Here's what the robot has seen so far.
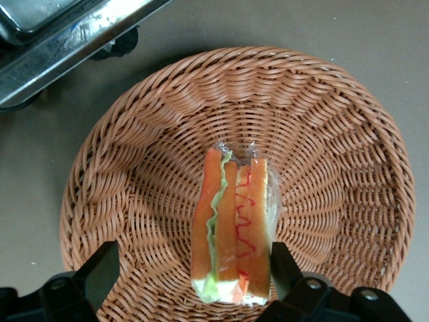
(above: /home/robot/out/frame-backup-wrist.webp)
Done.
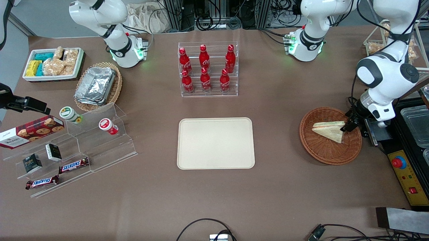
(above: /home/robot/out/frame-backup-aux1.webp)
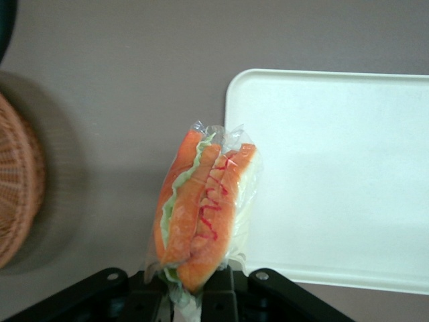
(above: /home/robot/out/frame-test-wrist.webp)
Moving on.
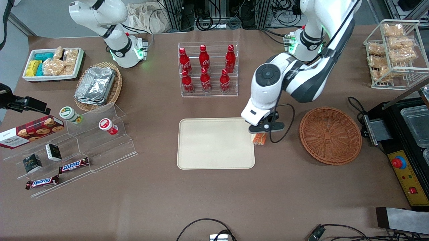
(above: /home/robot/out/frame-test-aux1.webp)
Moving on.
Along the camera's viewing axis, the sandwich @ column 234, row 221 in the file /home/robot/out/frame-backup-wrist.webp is sixteen centimetres out.
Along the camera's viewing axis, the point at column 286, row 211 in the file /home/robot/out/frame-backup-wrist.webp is twenty-five centimetres out.
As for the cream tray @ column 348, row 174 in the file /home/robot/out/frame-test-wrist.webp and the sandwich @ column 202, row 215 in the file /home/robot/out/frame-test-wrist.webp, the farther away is the cream tray.
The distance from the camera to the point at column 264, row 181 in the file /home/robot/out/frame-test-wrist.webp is thirty-three centimetres.
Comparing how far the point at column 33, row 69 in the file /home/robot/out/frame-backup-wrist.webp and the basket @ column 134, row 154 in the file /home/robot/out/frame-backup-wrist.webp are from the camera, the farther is the basket @ column 134, row 154 in the file /home/robot/out/frame-backup-wrist.webp.
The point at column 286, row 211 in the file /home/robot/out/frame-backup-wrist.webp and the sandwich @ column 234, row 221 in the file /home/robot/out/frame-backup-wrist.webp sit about eleven centimetres from each other.
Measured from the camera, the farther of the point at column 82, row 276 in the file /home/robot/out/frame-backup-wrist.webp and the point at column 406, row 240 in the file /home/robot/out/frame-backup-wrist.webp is the point at column 406, row 240 in the file /home/robot/out/frame-backup-wrist.webp.
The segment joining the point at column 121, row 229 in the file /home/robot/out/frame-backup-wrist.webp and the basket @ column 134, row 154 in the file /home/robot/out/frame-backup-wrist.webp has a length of seven centimetres.
